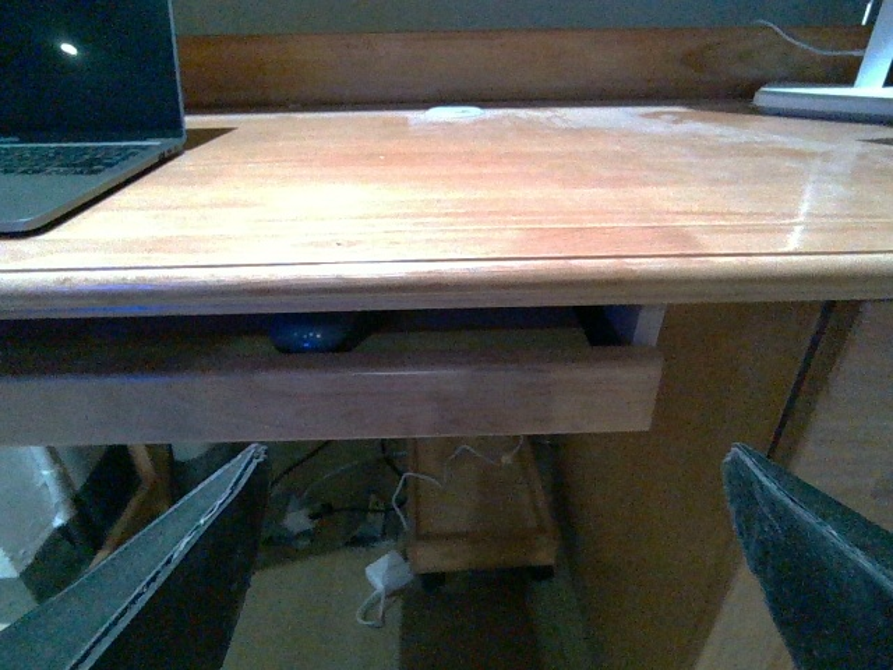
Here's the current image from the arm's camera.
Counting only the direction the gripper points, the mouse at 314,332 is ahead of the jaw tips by nineteen centimetres.
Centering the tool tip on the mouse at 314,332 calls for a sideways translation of eight centimetres left.
